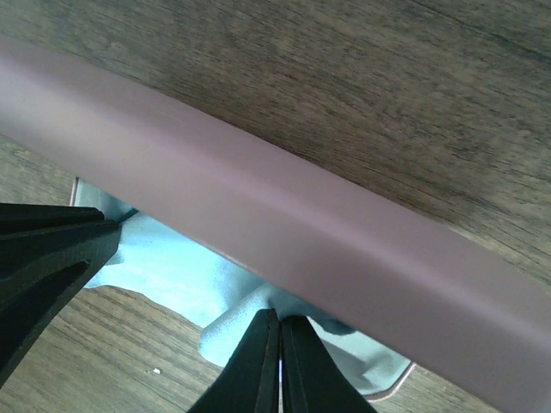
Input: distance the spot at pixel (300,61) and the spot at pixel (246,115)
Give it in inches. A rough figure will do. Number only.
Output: 1
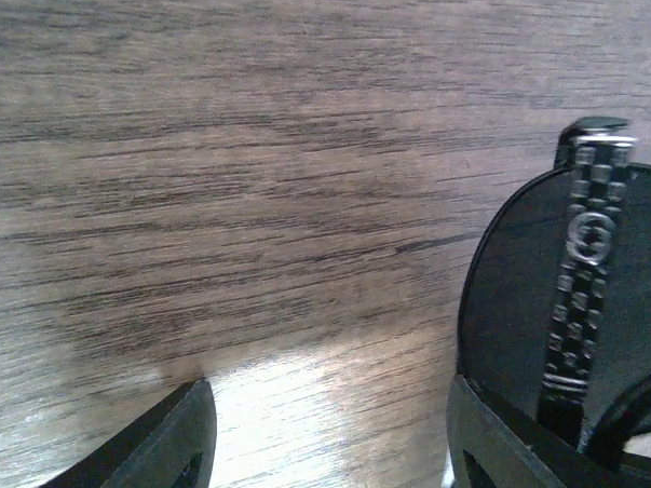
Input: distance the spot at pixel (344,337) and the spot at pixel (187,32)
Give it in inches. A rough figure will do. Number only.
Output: 3
